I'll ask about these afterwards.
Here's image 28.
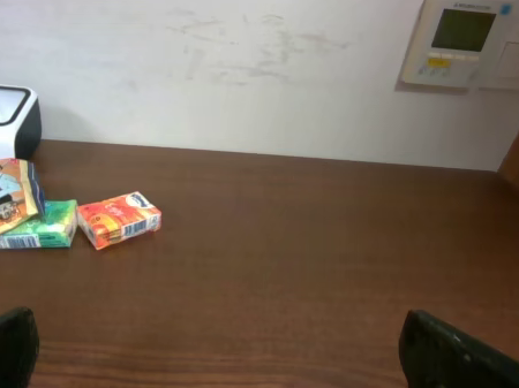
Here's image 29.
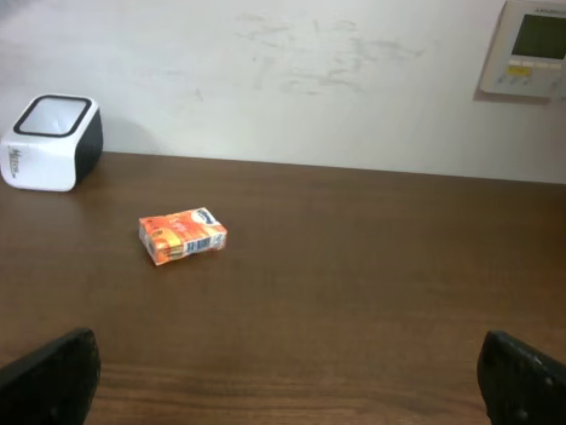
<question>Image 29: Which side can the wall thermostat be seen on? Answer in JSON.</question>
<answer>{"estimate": "right"}</answer>
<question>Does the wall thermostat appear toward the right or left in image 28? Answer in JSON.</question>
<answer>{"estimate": "right"}</answer>
